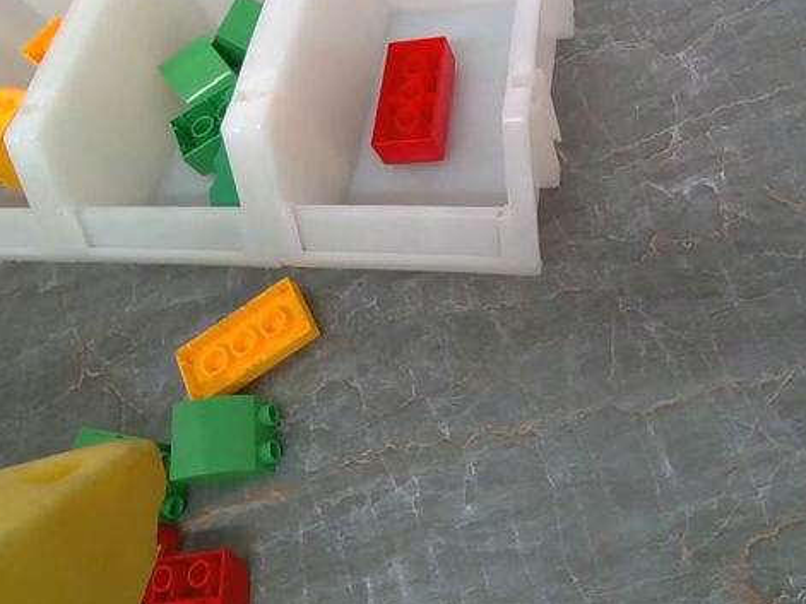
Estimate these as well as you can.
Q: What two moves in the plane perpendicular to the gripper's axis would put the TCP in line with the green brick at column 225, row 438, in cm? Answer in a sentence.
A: To line the gripper up with the green brick at column 225, row 438 in its own frame, it should move 11.4 cm to the left and 12.8 cm down.
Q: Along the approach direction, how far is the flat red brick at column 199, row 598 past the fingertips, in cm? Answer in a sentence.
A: Counting only the direction the gripper points, the flat red brick at column 199, row 598 is ahead of the jaw tips by 9.7 cm.
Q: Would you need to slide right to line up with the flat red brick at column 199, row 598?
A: No.
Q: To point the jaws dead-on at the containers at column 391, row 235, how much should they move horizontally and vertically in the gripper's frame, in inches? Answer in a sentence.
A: To line the gripper up with the containers at column 391, row 235 in its own frame, it should move 1.8 in to the left and 2.2 in down.
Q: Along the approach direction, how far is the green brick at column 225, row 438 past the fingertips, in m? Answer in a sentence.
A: The gripper's remaining advance to be level with the green brick at column 225, row 438 is 0.140 m.
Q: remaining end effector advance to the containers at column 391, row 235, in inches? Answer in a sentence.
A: The axial distance from the jaws to the containers at column 391, row 235 is 7.2 in.
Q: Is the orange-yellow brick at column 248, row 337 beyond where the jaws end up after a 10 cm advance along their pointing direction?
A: Yes.
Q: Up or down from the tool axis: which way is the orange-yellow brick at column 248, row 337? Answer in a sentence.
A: To aim directly at the orange-yellow brick at column 248, row 337, the end effector must shift, in its own frame, down.
